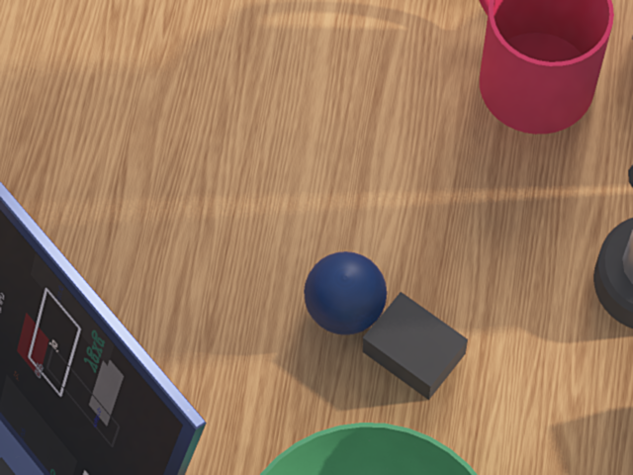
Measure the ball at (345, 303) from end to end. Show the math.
Actual size ≈ 5.6 cm
Edges: (345, 251), (345, 334)
Apparent size = 334 - 251 = 83 px
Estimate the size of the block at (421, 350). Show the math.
Actual size ≈ 6.1 cm
Edges: (377, 318), (450, 371)
Apparent size = √((450 - 377)² + (371 - 318)²) = 90 px
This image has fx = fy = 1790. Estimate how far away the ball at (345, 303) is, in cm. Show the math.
Depth = focal length · actual size / apparent size = 1790 · 5.6 / 83 = 120.8 cm
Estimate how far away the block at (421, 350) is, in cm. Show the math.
Depth = focal length · actual size / apparent size = 1790 · 6.1 / 90 = 121.3 cm
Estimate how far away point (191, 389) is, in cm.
122.1
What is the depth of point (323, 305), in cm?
119.4
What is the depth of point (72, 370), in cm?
108.8
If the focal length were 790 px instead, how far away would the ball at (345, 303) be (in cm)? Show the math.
Depth = focal length · actual size / apparent size = 790 · 5.6 / 83 = 53.3 cm
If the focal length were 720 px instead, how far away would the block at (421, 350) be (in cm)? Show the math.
Depth = focal length · actual size / apparent size = 720 · 6.1 / 90 = 48.8 cm
